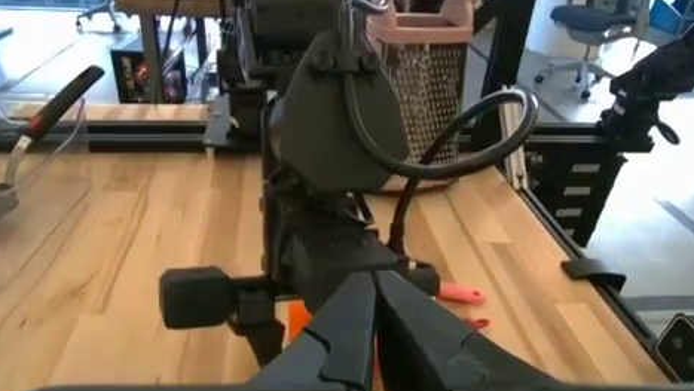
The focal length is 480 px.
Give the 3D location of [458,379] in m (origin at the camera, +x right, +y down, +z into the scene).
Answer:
(0.014, 0.023, 0.060)

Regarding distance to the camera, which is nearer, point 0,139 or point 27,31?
point 0,139

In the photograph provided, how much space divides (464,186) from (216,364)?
417 mm

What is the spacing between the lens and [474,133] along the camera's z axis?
0.758 metres

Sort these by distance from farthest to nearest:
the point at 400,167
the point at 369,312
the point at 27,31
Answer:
the point at 27,31 > the point at 400,167 > the point at 369,312

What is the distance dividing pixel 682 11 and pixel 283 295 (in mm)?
4419

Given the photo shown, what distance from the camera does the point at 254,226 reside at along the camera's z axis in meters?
0.552

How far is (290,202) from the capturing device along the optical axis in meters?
0.291

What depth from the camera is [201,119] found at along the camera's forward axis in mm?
803

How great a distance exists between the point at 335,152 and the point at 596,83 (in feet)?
13.537

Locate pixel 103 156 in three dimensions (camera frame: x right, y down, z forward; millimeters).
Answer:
(-349, -55, 678)

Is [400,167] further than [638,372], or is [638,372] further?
[638,372]

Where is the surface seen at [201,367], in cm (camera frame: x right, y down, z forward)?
(-11.7, 13.8, 37.7)

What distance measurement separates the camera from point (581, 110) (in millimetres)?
3383

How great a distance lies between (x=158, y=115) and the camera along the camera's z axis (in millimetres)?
810

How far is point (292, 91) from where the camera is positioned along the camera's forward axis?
22.6 centimetres

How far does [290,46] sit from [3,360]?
33.5 cm

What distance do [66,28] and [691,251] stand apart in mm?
5190

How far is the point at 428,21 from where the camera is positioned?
1.838 ft

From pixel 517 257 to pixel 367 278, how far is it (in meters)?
0.474

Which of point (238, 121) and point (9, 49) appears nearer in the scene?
point (238, 121)

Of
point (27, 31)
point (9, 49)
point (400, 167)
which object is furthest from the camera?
point (27, 31)

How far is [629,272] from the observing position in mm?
1968
